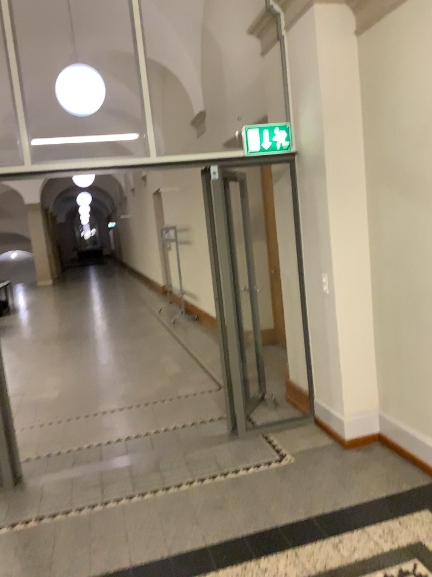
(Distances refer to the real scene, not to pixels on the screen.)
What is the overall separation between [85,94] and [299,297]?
9.57 feet

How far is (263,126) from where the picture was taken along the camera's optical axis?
377 cm

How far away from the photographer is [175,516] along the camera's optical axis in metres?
2.79

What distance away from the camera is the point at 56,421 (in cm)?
442

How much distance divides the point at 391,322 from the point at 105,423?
8.52 ft

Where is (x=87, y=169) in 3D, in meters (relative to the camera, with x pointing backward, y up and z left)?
(-3.25, 0.77, 0.87)

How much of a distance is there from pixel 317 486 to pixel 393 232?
1.67 m

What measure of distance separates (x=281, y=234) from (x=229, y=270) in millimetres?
584

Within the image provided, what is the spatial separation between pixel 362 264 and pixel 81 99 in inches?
127

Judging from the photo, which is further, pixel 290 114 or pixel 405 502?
pixel 290 114

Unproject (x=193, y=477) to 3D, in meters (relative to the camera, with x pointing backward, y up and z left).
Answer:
(-3.19, -1.30, 0.14)

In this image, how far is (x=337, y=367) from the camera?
345 cm

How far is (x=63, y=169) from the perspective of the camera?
3.26 meters

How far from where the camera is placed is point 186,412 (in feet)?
14.2

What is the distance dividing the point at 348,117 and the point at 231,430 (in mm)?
2520

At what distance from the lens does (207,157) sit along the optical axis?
3.44m

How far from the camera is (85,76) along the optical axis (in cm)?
475

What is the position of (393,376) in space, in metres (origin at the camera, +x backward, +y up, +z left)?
(-3.23, -0.64, -1.21)

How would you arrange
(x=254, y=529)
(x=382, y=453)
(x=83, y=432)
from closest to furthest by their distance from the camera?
(x=254, y=529), (x=382, y=453), (x=83, y=432)

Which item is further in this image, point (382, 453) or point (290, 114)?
point (290, 114)

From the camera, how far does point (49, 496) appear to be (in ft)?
10.4

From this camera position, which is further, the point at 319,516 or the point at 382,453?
the point at 382,453

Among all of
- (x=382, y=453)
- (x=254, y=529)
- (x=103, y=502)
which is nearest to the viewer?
(x=254, y=529)
